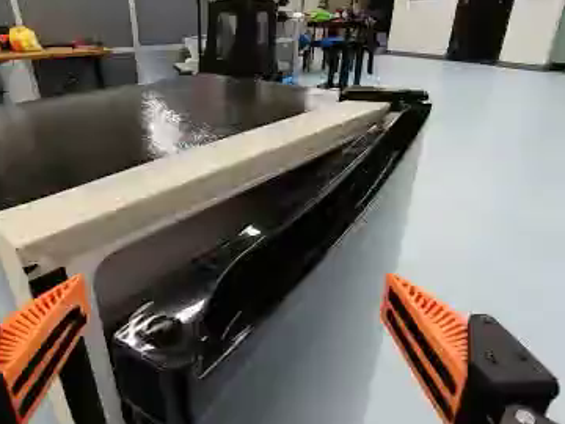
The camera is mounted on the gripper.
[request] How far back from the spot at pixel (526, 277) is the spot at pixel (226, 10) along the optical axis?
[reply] In this image, the spot at pixel (226, 10) is behind the spot at pixel (526, 277) by roughly 0.24 metres.
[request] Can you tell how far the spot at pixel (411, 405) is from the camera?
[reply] The distance between the camera and the spot at pixel (411, 405) comes out to 1.00 metres.
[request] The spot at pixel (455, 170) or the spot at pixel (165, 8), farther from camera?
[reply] Of the two, the spot at pixel (455, 170) and the spot at pixel (165, 8), the farther is the spot at pixel (165, 8).
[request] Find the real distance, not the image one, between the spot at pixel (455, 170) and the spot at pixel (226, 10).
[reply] The vector from the spot at pixel (455, 170) to the spot at pixel (226, 10) has a length of 1.66 metres.
